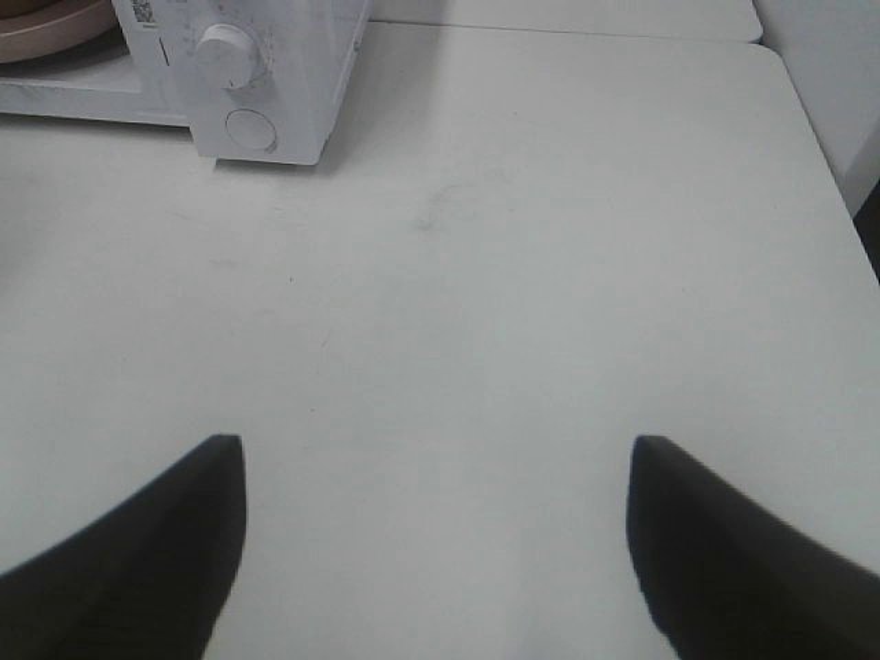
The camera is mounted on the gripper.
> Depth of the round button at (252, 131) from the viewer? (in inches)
19.7in
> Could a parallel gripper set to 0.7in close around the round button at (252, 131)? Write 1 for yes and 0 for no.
0
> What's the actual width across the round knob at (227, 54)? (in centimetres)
4.0cm
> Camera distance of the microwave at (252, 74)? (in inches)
17.6in
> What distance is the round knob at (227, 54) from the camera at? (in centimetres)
43.4cm
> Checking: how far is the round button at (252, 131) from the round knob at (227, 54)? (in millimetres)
73mm
